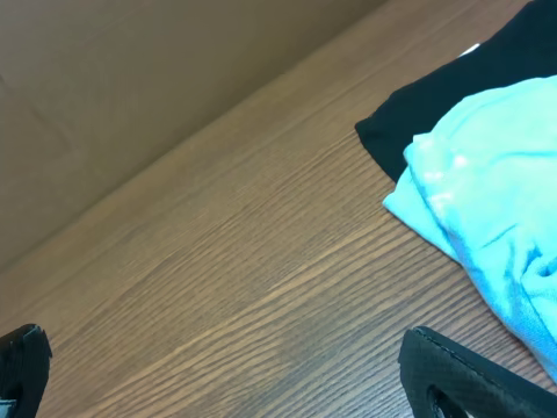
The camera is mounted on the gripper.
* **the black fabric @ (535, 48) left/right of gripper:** right
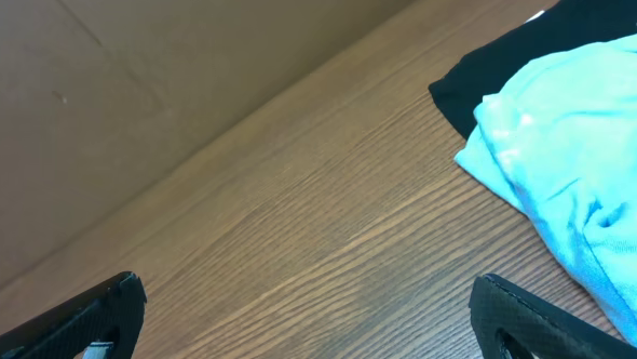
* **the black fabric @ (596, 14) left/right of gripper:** right
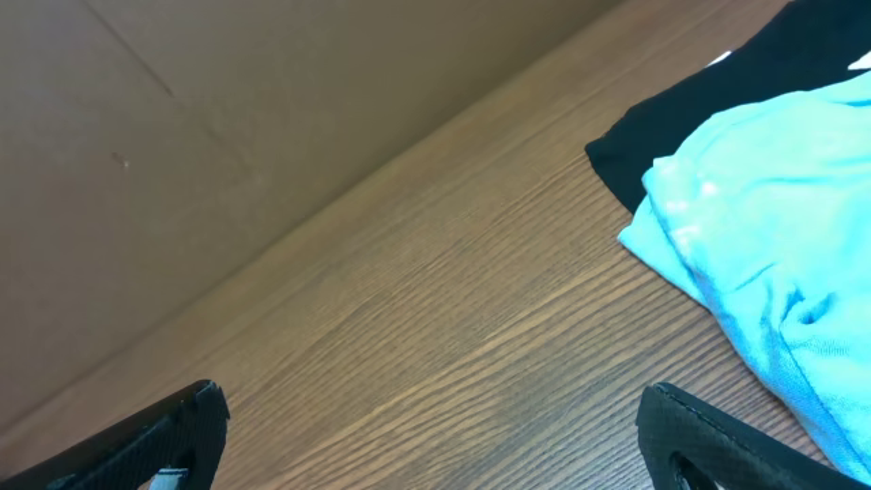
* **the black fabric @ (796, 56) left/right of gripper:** right
